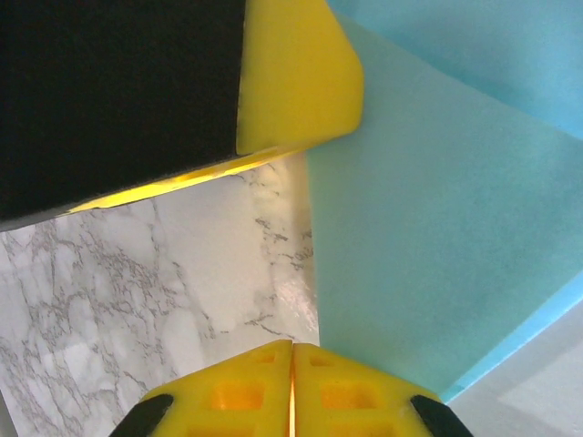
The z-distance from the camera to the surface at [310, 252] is 0.099m.
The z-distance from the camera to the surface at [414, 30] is 0.083m.
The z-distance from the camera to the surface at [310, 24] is 0.061m.
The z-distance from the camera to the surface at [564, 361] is 0.068m.
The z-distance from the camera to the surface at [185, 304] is 0.126m.
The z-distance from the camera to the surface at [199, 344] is 0.122m.
